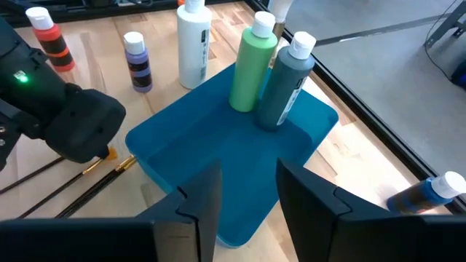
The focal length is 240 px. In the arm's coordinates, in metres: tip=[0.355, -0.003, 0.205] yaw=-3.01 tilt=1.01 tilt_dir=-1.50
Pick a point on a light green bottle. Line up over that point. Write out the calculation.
Light green bottle: at (250, 62)
Going straight down, the gripper lands at: (228, 242)
Error right in the picture: about 0.026 m
Error up in the picture: about 0.224 m
Picture right, in the arm's axes = (cos(yaw), sin(yaw)) = (cos(-3.01), sin(-3.01)) = (-0.991, -0.131)
Picture up, in the arm's axes = (-sin(yaw), cos(yaw)) = (0.131, -0.991)
Move = error right * picture right + error up * picture up = 0.026 * (-0.991, -0.131) + 0.224 * (0.131, -0.991) = (0.004, -0.225) m
New position = tip + move = (0.355, -0.003) + (0.004, -0.225) = (0.359, -0.228) m
Length of the move = sqrt(0.004^2 + (-0.225)^2) = 0.225 m
Lined up before the move (within 0.02 m)? 0.225 >= 0.02, so no
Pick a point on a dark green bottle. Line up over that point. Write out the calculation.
Dark green bottle: at (286, 76)
Going straight down, the gripper lands at: (228, 242)
Error right in the picture: about 0.069 m
Error up in the picture: about 0.189 m
Picture right, in the arm's axes = (cos(yaw), sin(yaw)) = (cos(-3.01), sin(-3.01)) = (-0.991, -0.131)
Picture up, in the arm's axes = (-sin(yaw), cos(yaw)) = (0.131, -0.991)
Move = error right * picture right + error up * picture up = 0.069 * (-0.991, -0.131) + 0.189 * (0.131, -0.991) = (-0.044, -0.196) m
New position = tip + move = (0.355, -0.003) + (-0.044, -0.196) = (0.311, -0.199) m
Length of the move = sqrt((-0.044)^2 + (-0.196)^2) = 0.201 m
Lined up before the move (within 0.02 m)? 0.201 >= 0.02, so no
